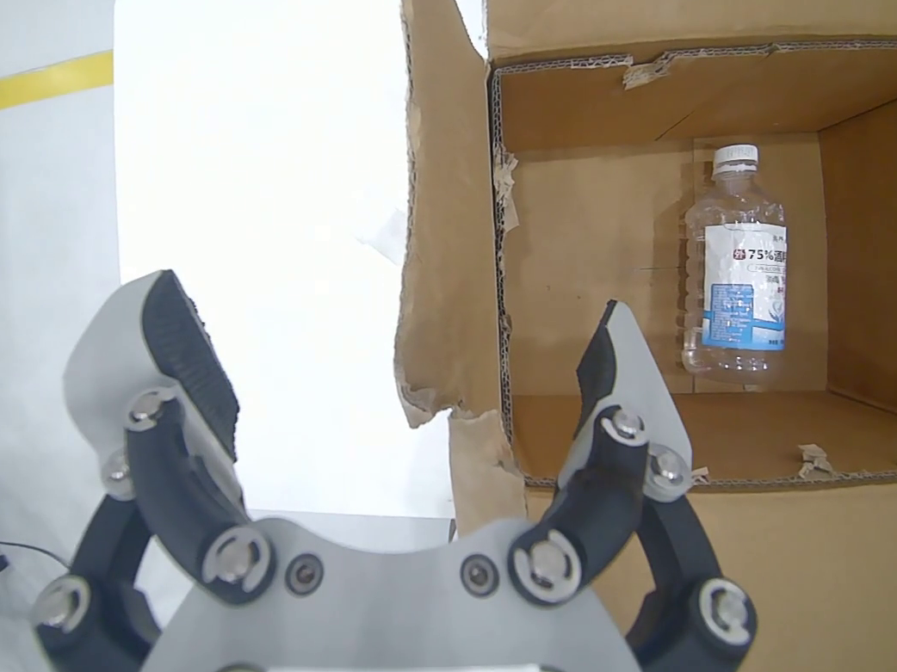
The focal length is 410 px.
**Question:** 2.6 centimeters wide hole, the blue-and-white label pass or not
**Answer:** No.

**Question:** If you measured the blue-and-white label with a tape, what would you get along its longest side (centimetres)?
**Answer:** 9.1 centimeters.

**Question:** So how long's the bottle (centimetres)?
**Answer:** close to 18.3 centimeters

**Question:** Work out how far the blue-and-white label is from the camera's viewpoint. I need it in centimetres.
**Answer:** Close to 29.0 centimeters.

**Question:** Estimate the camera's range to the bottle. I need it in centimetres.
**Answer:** 29.1 centimeters or so.

